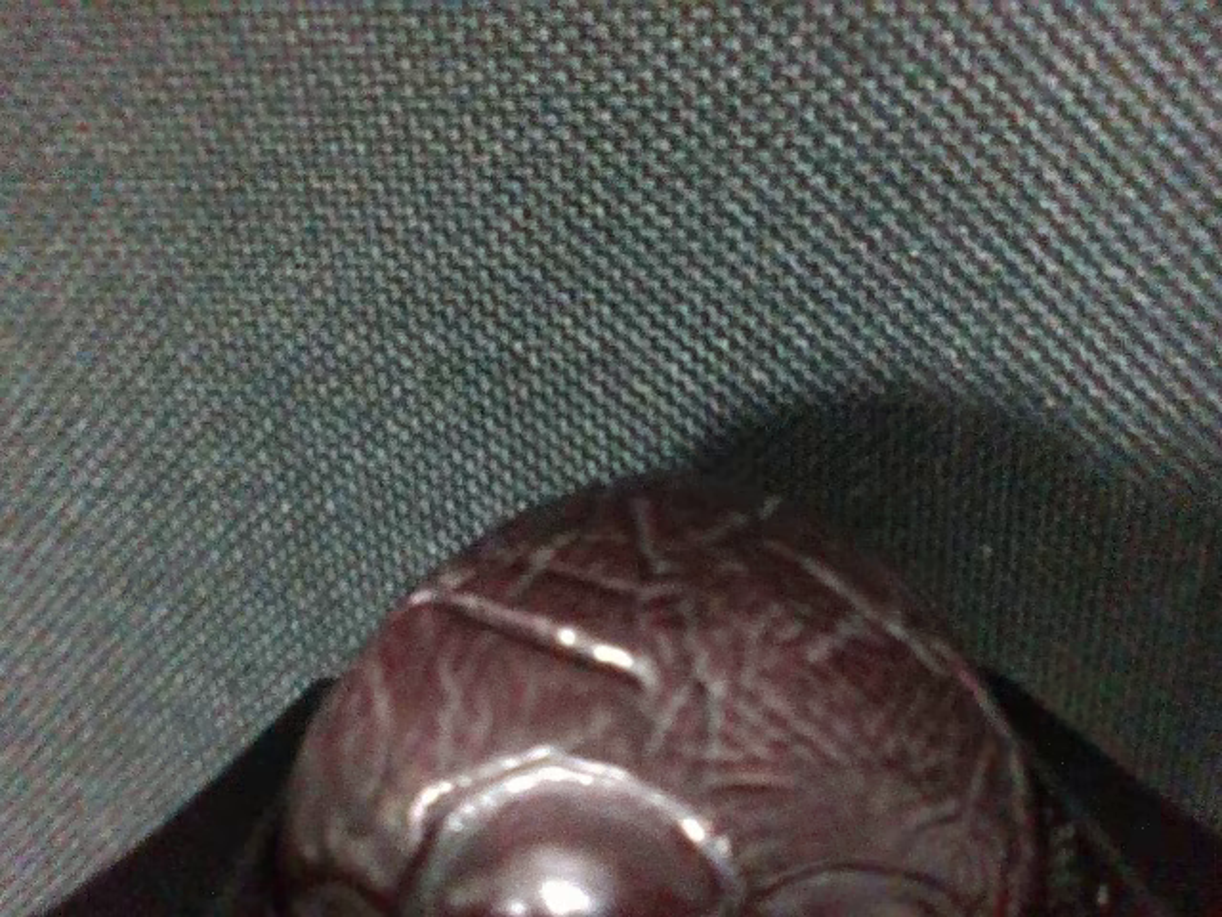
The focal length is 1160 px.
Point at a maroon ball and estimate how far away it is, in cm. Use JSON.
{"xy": [655, 702], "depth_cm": 7.7}
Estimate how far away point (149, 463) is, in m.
0.137
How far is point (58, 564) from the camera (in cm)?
14.4
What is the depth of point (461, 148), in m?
0.120
